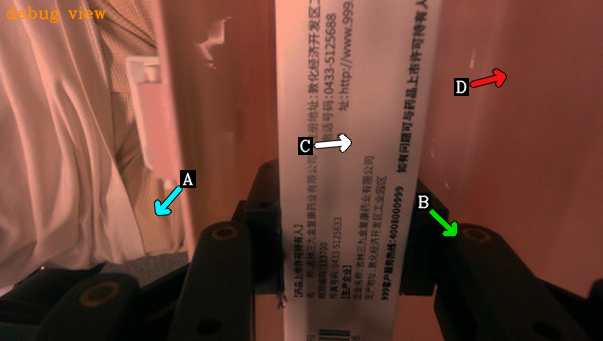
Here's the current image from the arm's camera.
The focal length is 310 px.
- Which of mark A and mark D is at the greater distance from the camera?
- mark A
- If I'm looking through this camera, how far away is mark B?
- about 7.2 cm
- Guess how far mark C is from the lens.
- about 6.4 cm
